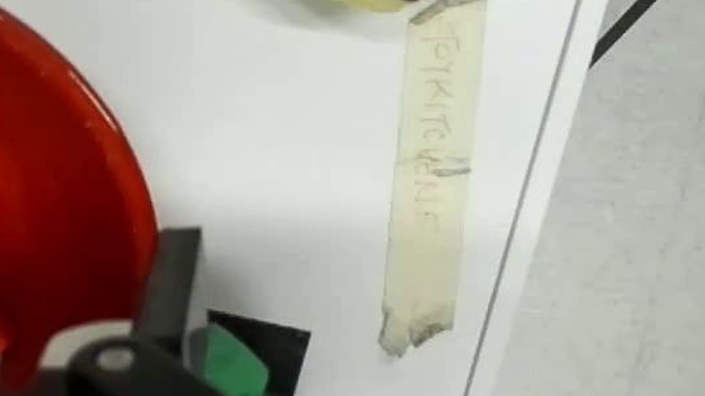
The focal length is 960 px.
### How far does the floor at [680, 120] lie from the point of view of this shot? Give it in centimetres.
127.1 centimetres

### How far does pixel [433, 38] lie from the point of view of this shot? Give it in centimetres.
29.6 centimetres

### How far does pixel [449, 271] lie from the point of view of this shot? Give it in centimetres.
31.6 centimetres

